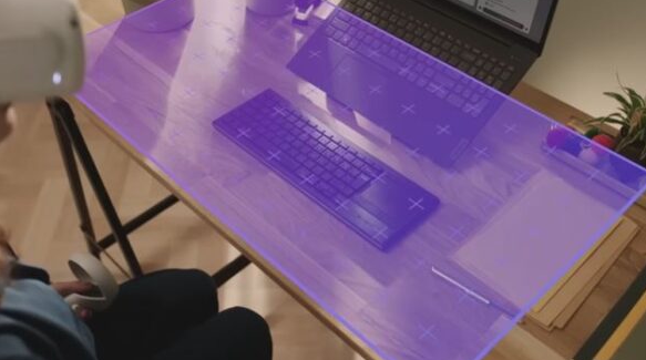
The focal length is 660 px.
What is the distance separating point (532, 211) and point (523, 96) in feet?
1.04

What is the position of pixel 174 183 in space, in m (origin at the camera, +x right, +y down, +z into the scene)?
(-0.23, 0.01, 1.01)

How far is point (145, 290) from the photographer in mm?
1124

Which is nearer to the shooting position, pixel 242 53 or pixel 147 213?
pixel 242 53

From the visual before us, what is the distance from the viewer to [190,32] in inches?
50.6

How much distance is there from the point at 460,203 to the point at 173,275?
52 cm

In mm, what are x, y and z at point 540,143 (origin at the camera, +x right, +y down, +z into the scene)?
(354, -60, 1090)

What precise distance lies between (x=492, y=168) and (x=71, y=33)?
27.8 inches

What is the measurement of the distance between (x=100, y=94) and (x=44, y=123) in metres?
1.24

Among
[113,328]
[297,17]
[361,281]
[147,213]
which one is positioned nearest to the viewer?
[361,281]

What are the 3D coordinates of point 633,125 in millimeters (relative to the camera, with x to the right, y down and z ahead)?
(486, -85, 1052)

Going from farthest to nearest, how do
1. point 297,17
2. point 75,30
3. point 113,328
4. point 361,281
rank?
point 297,17, point 113,328, point 361,281, point 75,30

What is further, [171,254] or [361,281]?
[171,254]

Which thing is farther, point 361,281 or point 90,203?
point 90,203

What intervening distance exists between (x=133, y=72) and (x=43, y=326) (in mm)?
595

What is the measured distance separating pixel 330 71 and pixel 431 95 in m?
0.19

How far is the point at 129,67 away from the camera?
121cm

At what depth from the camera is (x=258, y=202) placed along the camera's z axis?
0.99m

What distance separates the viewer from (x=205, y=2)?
53.0 inches

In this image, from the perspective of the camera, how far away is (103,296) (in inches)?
41.1

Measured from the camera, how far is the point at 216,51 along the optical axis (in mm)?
1246

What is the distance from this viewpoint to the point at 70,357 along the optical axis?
75cm

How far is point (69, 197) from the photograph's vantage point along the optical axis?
1999mm
